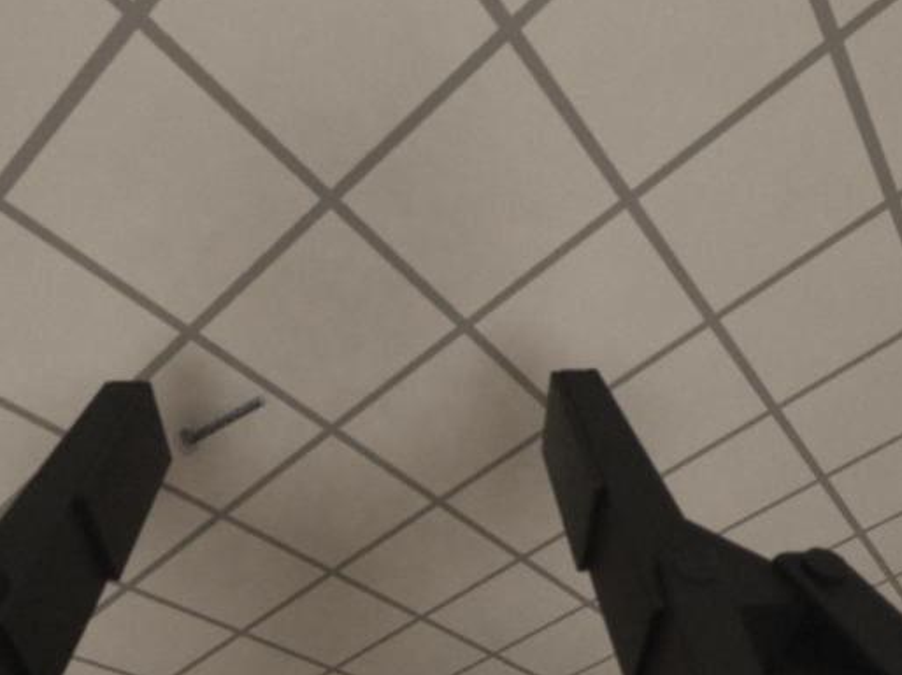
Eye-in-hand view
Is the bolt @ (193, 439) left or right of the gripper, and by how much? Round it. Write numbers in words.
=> Five centimetres left.
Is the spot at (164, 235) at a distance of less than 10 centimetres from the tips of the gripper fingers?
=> Yep.
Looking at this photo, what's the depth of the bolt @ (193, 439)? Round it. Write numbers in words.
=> Seventeen centimetres.
